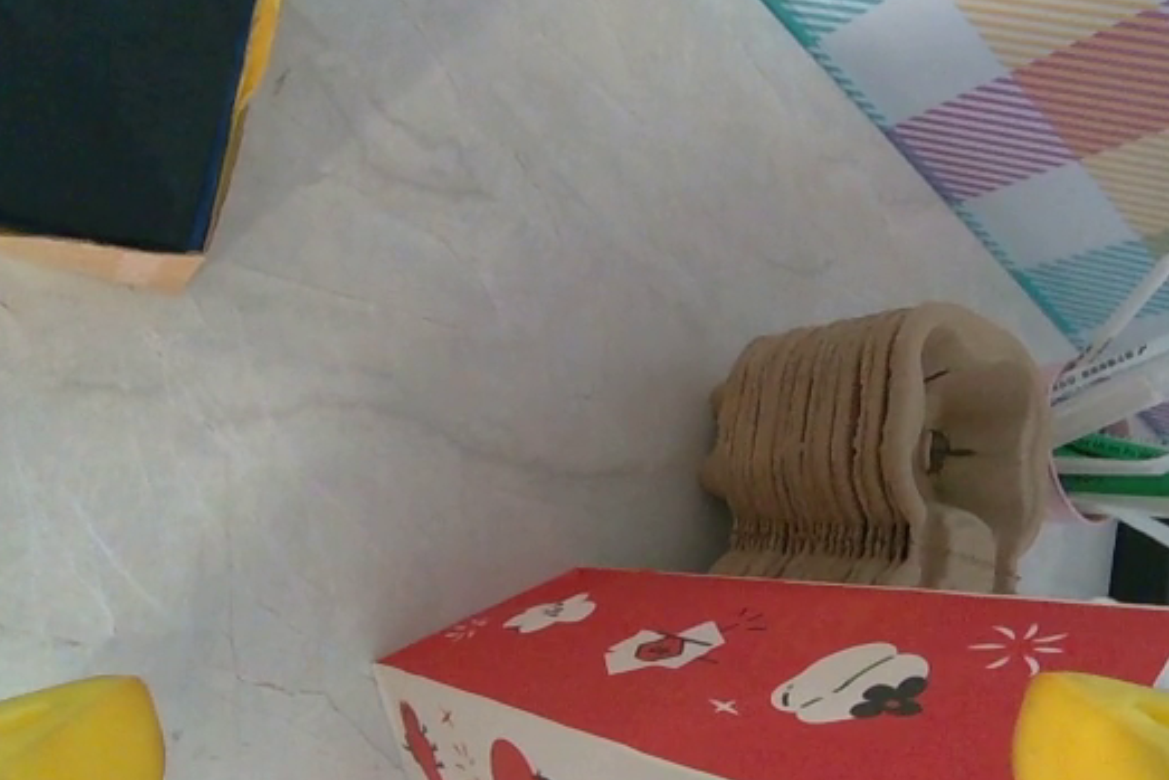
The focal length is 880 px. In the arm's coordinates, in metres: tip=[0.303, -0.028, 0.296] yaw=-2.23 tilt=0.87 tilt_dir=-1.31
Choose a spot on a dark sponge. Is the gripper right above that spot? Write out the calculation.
Dark sponge: pixel (68, 32)
Spot straight below the gripper: (133, 617)
Offset right in the picture ≈ -0.043 m
Offset up in the picture ≈ 0.192 m
Picture right, in the arm's axes = (cos(yaw), sin(yaw)) = (cos(-2.23), sin(-2.23)) = (-0.612, -0.790)
Picture up, in the arm's axes = (-sin(yaw), cos(yaw)) = (0.790, -0.612)
Move = offset right × picture right + offset up × picture up = -0.043 × (-0.612, -0.790) + 0.192 × (0.790, -0.612) = (0.178, -0.084) m
Goal = tip + move = (0.303, -0.028) + (0.178, -0.084) = (0.481, -0.112) m
Length of the move = √(0.178² + (-0.084)²) = 0.197 m
Lined up (within 0.02 m)? 0.197 ≥ 0.02, so no
